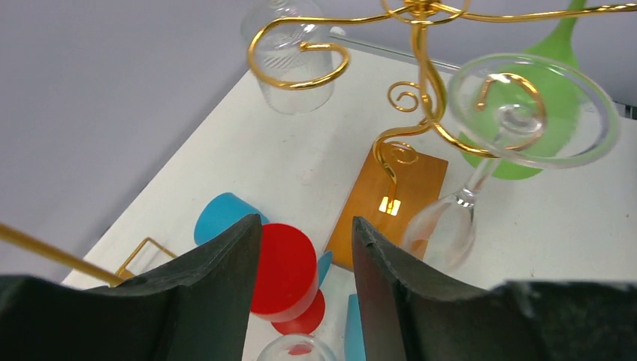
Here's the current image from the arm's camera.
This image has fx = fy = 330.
[request] Which one is deeper in the image, pixel (240, 242) or pixel (326, 141)? Reply in plain English.
[reply] Pixel (326, 141), I'd say.
[request] which is deeper pixel (222, 308) or pixel (605, 83)
Reply in plain English.
[reply] It's pixel (605, 83).
[request] Which one is more in the foreground, pixel (227, 247) or pixel (238, 96)? Reply in plain English.
[reply] Pixel (227, 247) is nearer.
